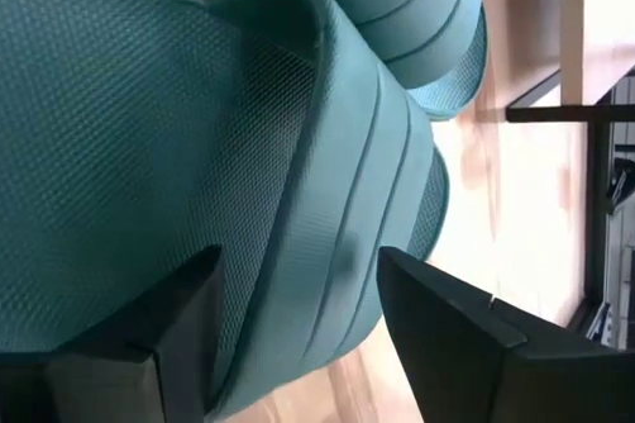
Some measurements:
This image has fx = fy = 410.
Question: The slide near x=344, y=258: offset from the fingertips, in the hand frame, in centimetres? Answer in a sentence.
Answer: From the current fingertip position, the slide near x=344, y=258 is reached by moving 0.8 cm right, 0.1 cm up and 0.1 cm back.

